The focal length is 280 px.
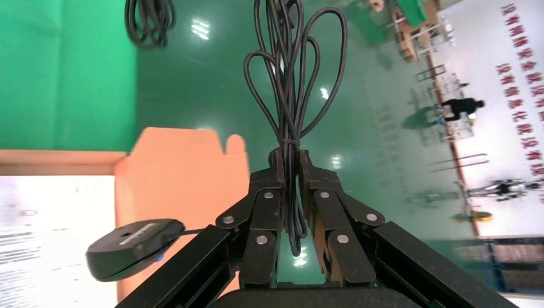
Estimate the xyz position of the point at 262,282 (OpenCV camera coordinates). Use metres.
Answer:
(-0.003, 0.033, 0.074)

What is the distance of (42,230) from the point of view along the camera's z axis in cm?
36.3

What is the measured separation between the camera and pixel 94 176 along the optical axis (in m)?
0.42

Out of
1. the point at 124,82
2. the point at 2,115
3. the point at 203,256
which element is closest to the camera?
the point at 203,256

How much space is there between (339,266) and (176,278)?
45 mm

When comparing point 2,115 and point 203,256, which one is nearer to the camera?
point 203,256

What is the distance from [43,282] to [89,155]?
0.17m

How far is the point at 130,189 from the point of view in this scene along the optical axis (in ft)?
1.50

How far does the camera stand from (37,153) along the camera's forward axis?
370 mm

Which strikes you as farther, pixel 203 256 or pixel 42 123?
pixel 42 123

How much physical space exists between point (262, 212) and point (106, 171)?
16.65 inches

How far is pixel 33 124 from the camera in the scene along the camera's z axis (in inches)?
15.04

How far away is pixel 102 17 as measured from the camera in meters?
0.49

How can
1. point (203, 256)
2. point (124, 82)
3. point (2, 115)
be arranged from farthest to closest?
1. point (124, 82)
2. point (2, 115)
3. point (203, 256)

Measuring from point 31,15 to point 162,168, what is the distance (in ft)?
0.97

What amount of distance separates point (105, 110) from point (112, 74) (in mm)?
72

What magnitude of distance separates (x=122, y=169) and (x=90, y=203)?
0.07 metres

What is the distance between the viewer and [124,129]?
47.5 cm

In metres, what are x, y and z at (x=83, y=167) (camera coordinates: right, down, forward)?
(-0.285, 0.016, 0.415)

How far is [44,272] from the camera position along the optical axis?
0.35m

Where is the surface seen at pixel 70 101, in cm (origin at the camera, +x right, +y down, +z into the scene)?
(-31.1, -8.5, 42.3)

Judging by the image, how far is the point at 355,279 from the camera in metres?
0.07

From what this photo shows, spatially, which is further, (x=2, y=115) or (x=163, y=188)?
(x=163, y=188)
